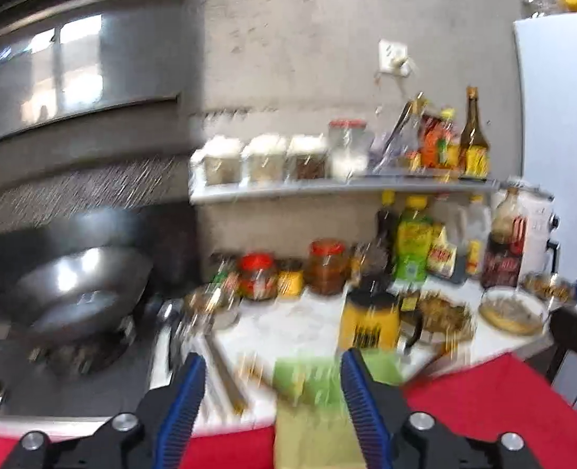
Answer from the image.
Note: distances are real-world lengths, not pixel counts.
- Euclidean distance the point at column 105, row 254 to the point at column 87, row 347: 236 mm
- depth reading for the point at column 145, row 149: 639 mm
- camera range to the table at column 299, row 327: 659 mm
- the table at column 299, row 327 distance from the point at column 480, row 420: 406 mm
- the point at column 145, row 149 / the point at column 178, row 74 distance: 179 mm
- camera range to the point at column 391, row 31: 726 mm
- viewer distance to the point at column 480, row 420: 363 mm
